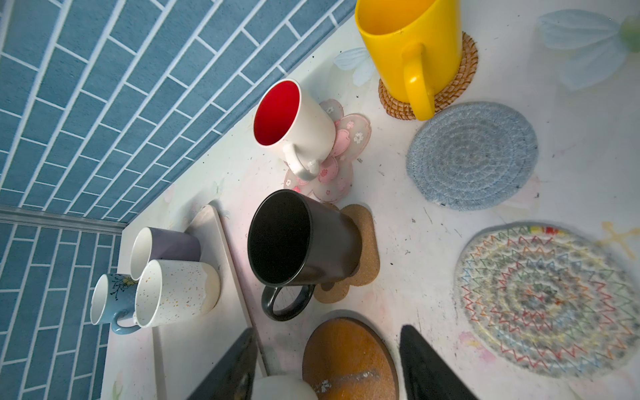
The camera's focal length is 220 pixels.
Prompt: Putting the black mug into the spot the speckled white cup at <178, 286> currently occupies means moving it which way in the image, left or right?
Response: Left

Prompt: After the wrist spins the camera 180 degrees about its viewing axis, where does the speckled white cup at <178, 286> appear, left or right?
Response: Right

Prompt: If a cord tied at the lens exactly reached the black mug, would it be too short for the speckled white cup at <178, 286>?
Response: Yes

